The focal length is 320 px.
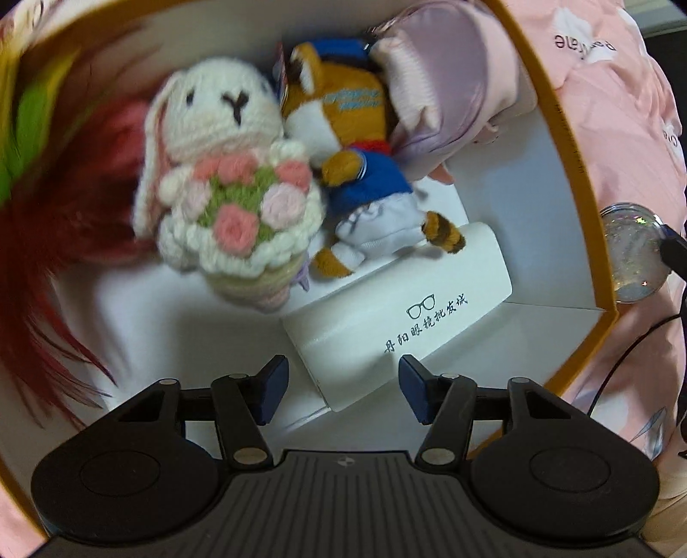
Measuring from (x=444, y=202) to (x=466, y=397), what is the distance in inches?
6.03

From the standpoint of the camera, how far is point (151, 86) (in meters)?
0.09

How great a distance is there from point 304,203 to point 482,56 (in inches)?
3.65

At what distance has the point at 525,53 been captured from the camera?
0.12 meters

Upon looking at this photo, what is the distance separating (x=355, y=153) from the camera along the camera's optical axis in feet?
0.39

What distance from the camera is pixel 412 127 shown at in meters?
0.13

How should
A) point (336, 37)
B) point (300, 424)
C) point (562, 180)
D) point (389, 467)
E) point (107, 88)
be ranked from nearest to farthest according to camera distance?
point (389, 467)
point (107, 88)
point (336, 37)
point (562, 180)
point (300, 424)

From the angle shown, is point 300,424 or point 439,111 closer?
point 439,111

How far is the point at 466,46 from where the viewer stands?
9.6cm

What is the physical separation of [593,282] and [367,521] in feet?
0.60

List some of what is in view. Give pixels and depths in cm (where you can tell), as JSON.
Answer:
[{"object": "fox plush", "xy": [344, 137], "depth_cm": 12.2}, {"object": "orange-walled box", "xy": [571, 142], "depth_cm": 12.6}, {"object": "white glasses case", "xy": [399, 318]}, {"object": "pink pouch", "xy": [447, 82], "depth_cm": 11.3}, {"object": "crocheted rabbit", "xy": [223, 172], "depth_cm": 9.3}]

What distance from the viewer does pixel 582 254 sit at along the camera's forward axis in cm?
14.9

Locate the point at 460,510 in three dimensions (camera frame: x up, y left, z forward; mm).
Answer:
(-38, -20, 41)

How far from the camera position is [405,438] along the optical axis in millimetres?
139

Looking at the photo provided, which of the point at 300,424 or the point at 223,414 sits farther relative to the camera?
the point at 300,424

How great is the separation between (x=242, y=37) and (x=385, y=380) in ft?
0.64

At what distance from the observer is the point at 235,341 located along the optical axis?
0.17 m

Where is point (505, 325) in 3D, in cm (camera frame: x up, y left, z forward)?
(-2.6, -10.6, 19.0)
